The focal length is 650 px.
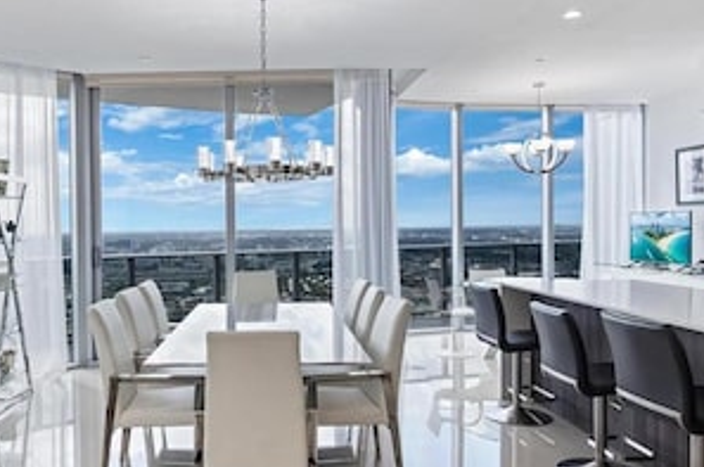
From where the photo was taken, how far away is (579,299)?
390 centimetres

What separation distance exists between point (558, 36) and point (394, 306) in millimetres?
2862

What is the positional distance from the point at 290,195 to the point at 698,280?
13.7ft

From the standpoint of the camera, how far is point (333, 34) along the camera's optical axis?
195 inches

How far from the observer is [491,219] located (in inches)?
320

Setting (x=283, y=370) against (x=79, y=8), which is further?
(x=79, y=8)

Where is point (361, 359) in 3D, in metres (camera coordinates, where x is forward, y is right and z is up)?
(3.24, 0.02, -0.62)

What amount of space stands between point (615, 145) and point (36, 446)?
7.31 metres

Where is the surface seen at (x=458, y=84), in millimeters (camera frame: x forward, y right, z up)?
(6875, 1023, 1531)

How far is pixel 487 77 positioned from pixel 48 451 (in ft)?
16.8

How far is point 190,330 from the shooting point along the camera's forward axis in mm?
3734

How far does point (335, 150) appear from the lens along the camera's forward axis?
644 centimetres

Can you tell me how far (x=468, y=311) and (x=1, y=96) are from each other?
492cm

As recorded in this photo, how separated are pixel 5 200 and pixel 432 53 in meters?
3.89

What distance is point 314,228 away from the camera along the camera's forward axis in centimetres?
681

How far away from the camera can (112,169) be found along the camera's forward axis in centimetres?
637

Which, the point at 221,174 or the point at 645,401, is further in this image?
the point at 221,174

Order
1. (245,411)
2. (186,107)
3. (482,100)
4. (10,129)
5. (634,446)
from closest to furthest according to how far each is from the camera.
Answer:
(245,411), (634,446), (10,129), (186,107), (482,100)

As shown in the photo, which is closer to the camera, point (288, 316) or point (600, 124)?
point (288, 316)

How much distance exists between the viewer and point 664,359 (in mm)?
2804

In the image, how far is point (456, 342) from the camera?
22.1ft

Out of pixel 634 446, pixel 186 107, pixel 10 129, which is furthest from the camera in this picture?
pixel 186 107

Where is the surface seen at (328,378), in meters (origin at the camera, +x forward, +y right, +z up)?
(3.14, -0.14, -0.70)
